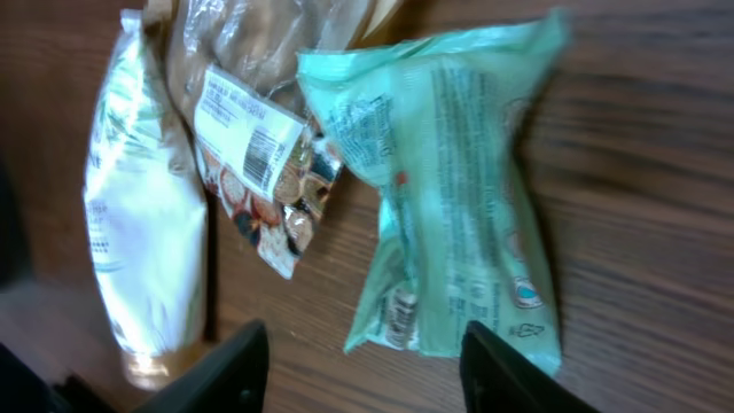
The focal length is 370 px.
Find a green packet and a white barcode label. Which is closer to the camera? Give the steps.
Green packet: pixel (419, 102), depth ~ 10.8 cm
White barcode label: pixel (248, 130), depth ~ 15.5 cm
Comparison: 10.8 < 15.5
Closer: green packet
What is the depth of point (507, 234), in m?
0.115
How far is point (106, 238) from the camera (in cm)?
19.9
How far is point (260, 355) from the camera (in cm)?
8.9
